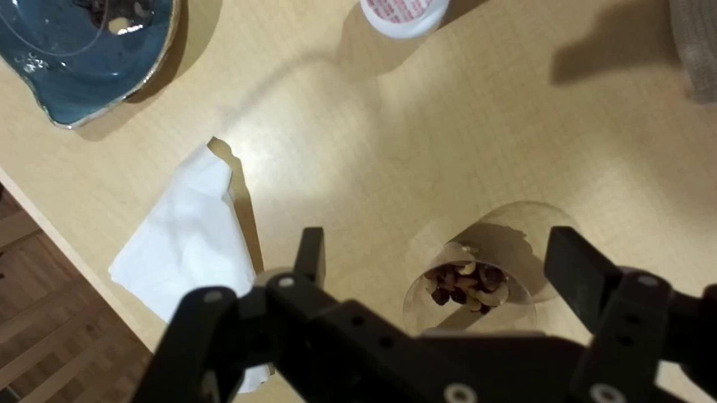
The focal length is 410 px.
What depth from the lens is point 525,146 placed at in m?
0.304

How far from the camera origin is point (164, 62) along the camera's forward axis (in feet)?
1.103

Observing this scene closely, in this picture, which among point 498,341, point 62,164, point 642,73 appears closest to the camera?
point 498,341

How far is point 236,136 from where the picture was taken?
13.68 inches

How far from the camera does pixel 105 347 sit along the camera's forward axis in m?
1.261

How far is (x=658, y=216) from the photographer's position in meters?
0.301

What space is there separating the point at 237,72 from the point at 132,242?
199 mm

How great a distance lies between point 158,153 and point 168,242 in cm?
8.4

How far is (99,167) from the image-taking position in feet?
1.266

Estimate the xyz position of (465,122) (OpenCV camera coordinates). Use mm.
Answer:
(79, -58, 306)

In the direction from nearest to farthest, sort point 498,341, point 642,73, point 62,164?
1. point 498,341
2. point 642,73
3. point 62,164

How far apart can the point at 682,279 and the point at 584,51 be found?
19.1 centimetres

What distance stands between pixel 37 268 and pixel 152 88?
1553 millimetres

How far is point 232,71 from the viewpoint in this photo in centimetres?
32.8

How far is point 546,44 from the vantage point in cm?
27.8

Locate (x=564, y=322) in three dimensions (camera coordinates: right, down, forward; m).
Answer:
(0.173, 0.102, 0.347)

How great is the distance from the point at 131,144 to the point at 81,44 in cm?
8.5

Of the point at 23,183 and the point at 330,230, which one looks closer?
the point at 330,230

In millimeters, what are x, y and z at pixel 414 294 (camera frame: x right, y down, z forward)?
(49, 83, 365)

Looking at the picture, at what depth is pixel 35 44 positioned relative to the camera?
0.329 m

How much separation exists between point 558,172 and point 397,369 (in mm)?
274

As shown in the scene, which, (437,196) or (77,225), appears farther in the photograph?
(77,225)

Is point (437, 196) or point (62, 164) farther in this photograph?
point (62, 164)
